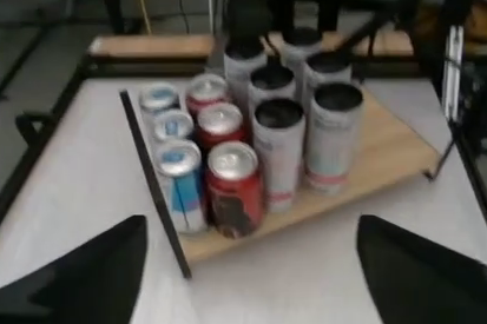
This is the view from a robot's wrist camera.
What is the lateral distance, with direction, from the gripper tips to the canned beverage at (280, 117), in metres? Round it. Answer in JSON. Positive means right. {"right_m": 0.06}
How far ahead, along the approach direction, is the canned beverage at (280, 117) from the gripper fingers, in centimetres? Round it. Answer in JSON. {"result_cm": 31}
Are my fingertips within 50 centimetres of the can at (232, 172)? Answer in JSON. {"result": true}
